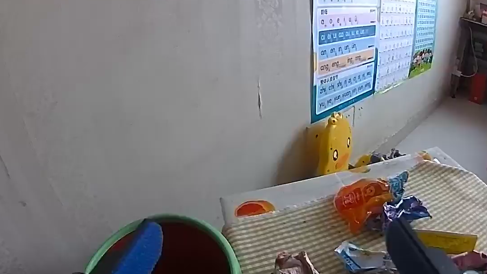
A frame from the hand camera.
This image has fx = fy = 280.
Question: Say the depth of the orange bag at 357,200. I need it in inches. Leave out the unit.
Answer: 17.3

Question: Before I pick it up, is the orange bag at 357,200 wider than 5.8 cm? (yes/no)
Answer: Yes

